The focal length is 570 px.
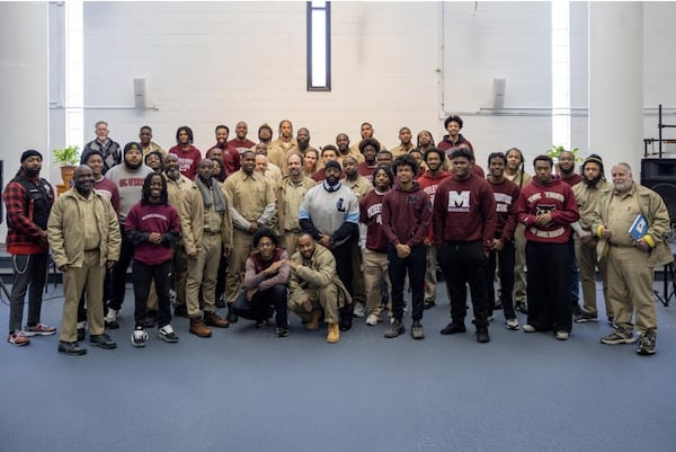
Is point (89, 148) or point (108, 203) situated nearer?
point (108, 203)

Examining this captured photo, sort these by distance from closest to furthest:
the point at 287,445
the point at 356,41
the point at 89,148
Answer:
the point at 287,445, the point at 89,148, the point at 356,41

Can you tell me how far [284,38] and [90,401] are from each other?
27.5ft

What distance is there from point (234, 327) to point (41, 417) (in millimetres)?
1991

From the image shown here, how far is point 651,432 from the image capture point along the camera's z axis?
9.56 ft

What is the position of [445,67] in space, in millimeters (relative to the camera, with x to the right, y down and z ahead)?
(1982, -2927, 10461)

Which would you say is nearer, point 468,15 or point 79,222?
point 79,222

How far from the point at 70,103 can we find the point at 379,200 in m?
7.95

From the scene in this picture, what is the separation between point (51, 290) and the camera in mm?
6449

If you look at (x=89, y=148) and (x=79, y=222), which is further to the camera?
(x=89, y=148)

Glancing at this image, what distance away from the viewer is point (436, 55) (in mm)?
10445

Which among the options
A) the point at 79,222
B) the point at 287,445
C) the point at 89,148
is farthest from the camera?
the point at 89,148

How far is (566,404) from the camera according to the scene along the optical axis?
10.7 feet

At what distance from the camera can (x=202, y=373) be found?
12.6 feet

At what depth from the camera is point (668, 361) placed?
4062 mm

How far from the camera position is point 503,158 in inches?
193

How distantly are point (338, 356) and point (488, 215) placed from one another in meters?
1.63

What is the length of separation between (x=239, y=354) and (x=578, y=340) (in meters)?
2.69

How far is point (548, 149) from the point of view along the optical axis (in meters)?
10.7

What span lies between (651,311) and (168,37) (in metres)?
9.16

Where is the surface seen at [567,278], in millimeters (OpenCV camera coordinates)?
(1882, 435, 4660)

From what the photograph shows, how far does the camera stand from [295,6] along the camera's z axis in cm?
1041

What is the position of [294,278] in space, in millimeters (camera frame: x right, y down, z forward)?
(-379, 463, 4965)
